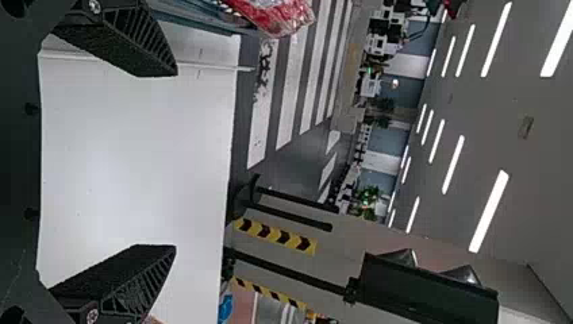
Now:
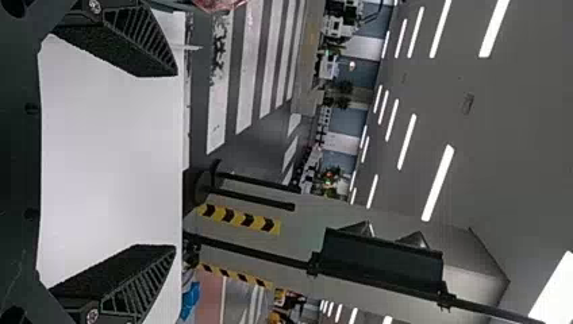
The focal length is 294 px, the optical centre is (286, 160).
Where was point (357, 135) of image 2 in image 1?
[398, 155]
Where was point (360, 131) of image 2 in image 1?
[401, 151]
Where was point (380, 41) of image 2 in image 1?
[425, 58]
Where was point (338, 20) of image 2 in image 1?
[382, 38]
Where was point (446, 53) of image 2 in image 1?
[500, 72]
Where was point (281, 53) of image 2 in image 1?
[324, 71]
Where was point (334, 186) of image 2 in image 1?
[372, 207]
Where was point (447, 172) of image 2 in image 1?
[501, 200]
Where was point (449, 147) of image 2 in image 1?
[503, 173]
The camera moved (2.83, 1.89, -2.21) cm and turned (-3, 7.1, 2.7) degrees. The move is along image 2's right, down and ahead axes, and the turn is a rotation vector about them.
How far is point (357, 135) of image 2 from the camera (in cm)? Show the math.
Same point in image 1: (398, 155)
Lens distortion: small
Without the rotation = (398, 155) rotated by (3, -7.1, -2.7) degrees = (358, 136)
Shift in x = 358 - 357 = 1 px, too small to triangulate
Depth ≈ 1512.6 cm
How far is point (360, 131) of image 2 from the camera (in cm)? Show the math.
Same point in image 1: (401, 151)
Lens distortion: small
Without the rotation = (401, 151) rotated by (3, -7.1, -2.7) degrees = (360, 132)
Shift in y = 132 - 131 = 1 px, too small to triangulate
Depth ≈ 1505.9 cm
